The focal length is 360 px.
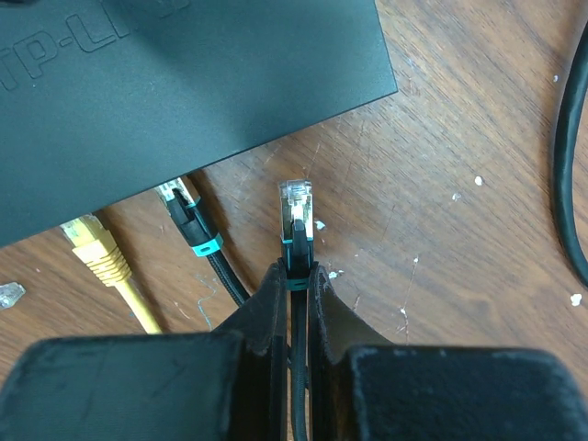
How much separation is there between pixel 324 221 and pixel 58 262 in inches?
4.91

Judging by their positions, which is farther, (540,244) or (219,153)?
(540,244)

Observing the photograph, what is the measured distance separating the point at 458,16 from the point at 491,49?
0.67 inches

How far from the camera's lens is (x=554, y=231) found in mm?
156

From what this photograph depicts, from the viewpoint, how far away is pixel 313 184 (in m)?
0.149

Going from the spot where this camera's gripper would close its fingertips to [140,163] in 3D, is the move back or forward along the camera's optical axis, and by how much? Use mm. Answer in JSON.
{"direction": "back", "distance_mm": 28}

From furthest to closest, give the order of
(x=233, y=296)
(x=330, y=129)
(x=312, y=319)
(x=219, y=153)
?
1. (x=233, y=296)
2. (x=330, y=129)
3. (x=219, y=153)
4. (x=312, y=319)

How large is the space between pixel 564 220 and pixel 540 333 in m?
0.065

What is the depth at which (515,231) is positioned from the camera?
0.157 meters

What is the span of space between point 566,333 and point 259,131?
180 millimetres

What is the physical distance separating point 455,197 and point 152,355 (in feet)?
0.469

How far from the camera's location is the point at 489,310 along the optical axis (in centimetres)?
17.4

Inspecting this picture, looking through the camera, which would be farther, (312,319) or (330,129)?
(330,129)

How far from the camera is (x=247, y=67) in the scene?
10.9cm

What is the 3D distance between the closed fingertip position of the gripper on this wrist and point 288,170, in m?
0.041

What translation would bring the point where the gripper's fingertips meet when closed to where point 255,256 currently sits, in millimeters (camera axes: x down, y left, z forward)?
(-4, 19, 14)

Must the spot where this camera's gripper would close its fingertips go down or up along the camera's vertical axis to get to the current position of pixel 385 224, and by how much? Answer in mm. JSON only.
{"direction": "up", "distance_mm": 19}

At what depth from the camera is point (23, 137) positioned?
118mm

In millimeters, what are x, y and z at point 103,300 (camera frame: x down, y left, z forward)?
(36, 96, 174)

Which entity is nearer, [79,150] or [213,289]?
[79,150]

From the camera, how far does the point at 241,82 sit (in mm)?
110

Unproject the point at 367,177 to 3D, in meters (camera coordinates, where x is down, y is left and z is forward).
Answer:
(-0.020, -0.027, 0.148)

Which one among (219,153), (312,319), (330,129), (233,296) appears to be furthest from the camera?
(233,296)

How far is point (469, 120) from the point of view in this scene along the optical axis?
13.8cm

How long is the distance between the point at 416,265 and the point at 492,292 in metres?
0.041

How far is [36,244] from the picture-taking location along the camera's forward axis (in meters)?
0.162

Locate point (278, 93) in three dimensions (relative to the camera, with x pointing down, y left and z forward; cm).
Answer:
(-4.1, 0.7, 11.1)
